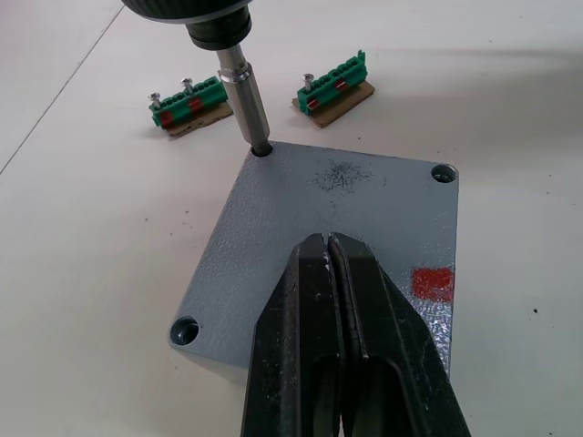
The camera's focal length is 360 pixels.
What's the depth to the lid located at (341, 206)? About 11.2 cm from the camera.
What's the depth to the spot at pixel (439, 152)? About 19.5 cm from the camera.
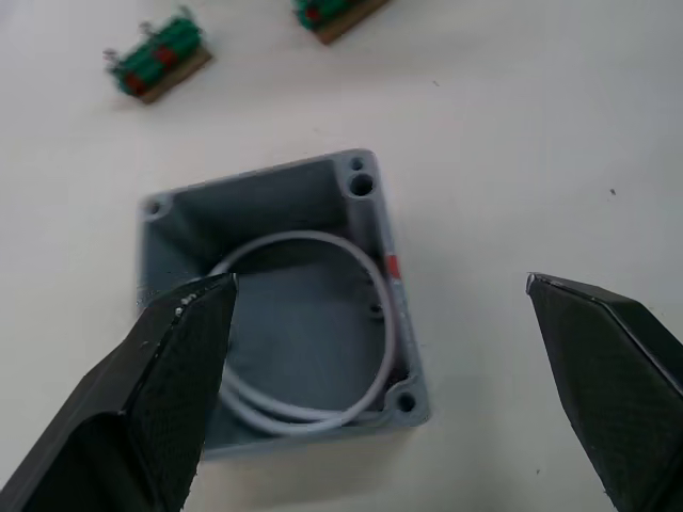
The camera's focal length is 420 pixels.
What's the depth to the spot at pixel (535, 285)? About 9.9 cm from the camera.
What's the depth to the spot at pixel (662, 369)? About 6.0 cm from the camera.
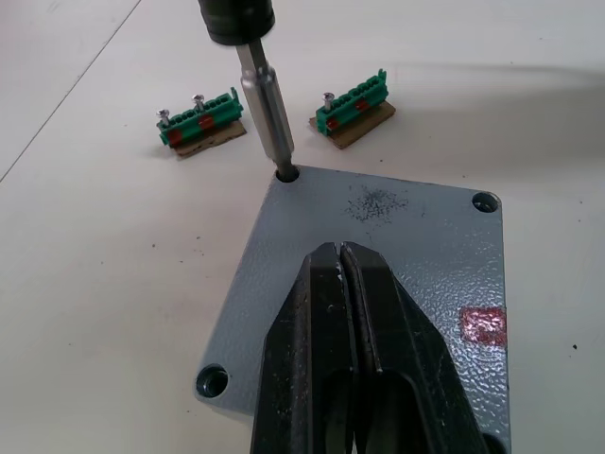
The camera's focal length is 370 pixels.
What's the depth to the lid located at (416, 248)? About 10.5 cm from the camera.
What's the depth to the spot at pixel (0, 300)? About 17.6 cm from the camera.
